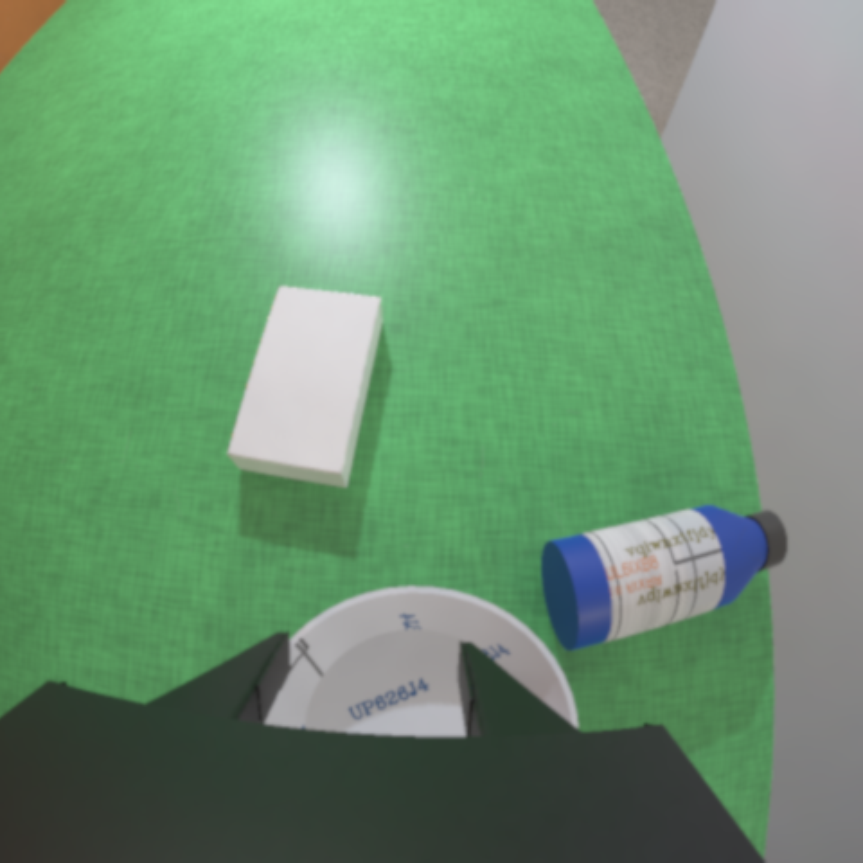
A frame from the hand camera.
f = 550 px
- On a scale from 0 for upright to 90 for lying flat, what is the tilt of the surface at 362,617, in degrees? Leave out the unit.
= 27
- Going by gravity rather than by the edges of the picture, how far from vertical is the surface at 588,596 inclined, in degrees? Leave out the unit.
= 83
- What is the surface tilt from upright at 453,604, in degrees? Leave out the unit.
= 26
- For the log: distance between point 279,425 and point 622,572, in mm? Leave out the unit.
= 169
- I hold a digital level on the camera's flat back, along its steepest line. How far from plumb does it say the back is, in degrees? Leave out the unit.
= 68
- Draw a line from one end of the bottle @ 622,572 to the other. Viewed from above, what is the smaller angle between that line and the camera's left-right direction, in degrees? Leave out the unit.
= 10
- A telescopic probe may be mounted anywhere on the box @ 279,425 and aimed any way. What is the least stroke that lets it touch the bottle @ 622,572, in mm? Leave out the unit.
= 98
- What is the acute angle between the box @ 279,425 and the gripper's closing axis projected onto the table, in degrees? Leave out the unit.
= 83
